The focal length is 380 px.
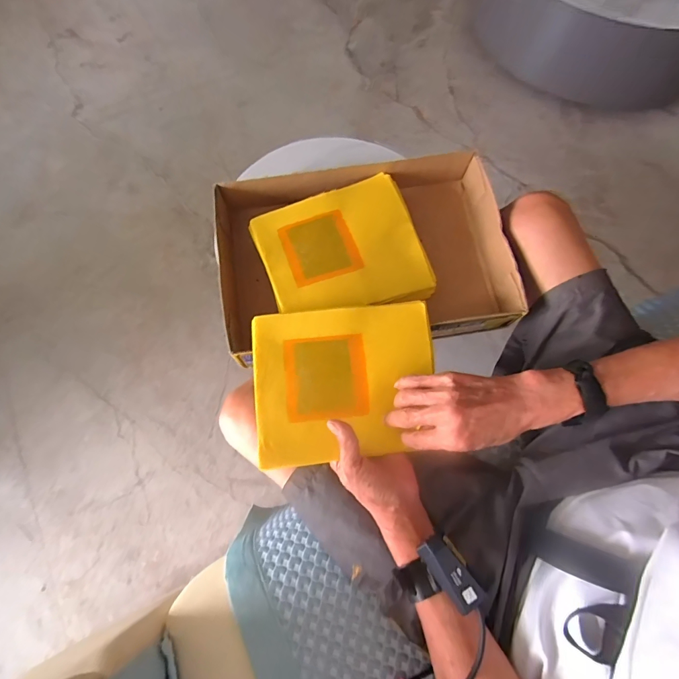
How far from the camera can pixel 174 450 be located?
90.3 cm

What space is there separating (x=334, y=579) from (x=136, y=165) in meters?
1.36

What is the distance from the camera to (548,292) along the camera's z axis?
1.726ft

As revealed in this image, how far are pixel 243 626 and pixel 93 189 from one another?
1.35 meters

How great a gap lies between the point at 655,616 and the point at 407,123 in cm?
137.2

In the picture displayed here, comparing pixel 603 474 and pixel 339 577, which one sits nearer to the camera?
pixel 603 474

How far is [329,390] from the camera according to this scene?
471 millimetres

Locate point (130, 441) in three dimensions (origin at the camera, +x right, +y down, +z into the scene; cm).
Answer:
(-50.1, 24.5, 91.8)

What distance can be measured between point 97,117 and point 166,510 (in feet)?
4.15

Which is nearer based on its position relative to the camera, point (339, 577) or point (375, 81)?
point (339, 577)

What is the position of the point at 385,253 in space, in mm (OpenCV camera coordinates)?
(67, -122, 544)

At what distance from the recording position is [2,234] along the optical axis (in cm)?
118.5

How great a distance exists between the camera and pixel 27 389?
969 millimetres

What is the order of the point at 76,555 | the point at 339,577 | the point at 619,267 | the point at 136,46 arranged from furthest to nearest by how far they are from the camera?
the point at 136,46 > the point at 619,267 > the point at 76,555 > the point at 339,577

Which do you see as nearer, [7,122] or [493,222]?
[493,222]

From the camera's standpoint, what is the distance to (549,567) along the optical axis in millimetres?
376

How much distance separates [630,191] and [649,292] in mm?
398

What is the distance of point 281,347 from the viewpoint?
478 millimetres

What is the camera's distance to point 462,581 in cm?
35.4

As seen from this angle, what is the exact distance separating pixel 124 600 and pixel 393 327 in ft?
2.98

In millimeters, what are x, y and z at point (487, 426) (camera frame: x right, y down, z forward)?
(149, 88, 376)

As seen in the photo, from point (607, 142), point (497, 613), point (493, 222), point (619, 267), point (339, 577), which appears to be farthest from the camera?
point (607, 142)

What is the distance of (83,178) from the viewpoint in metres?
1.26
